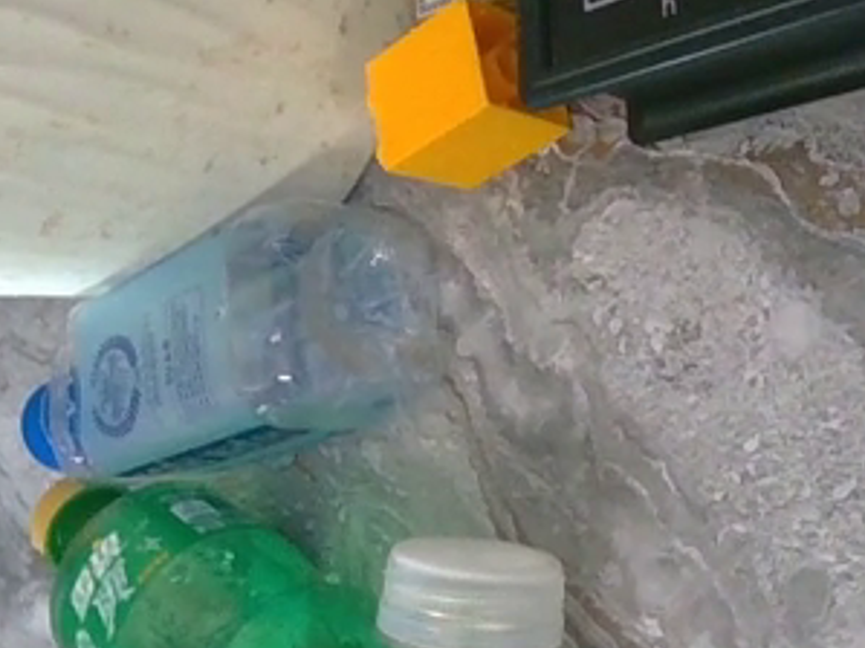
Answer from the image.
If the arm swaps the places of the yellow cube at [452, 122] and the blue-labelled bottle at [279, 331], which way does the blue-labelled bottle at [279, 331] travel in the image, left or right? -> right
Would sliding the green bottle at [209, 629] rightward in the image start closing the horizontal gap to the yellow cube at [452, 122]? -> yes
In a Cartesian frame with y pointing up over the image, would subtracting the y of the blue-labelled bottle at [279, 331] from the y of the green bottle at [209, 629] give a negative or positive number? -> negative
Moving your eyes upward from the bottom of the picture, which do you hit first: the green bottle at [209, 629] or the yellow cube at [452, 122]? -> the green bottle
